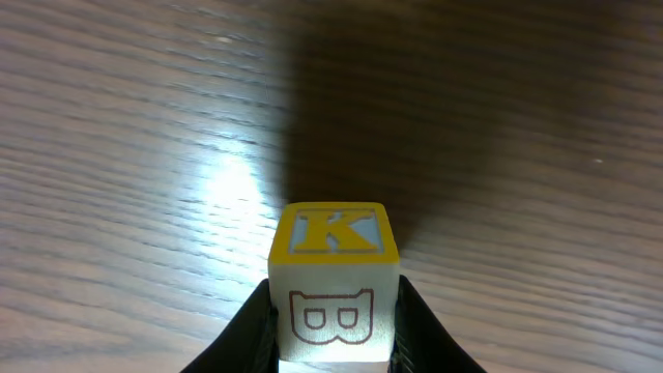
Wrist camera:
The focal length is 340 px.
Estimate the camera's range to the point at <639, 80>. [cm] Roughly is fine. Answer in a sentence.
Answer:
I'd estimate 9 cm.
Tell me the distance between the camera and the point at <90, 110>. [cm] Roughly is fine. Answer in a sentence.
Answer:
It's roughly 9 cm from the lens.
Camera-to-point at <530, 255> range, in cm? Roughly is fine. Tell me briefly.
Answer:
11 cm, roughly.
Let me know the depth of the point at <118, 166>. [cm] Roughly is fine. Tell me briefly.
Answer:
Somewhere near 10 cm.
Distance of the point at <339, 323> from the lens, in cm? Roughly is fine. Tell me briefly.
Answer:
Roughly 8 cm.
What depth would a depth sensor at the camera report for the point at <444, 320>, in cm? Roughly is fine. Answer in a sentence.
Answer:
The camera is 12 cm from the point at <444, 320>.
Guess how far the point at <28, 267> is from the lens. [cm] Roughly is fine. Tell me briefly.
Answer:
Looks like 11 cm.
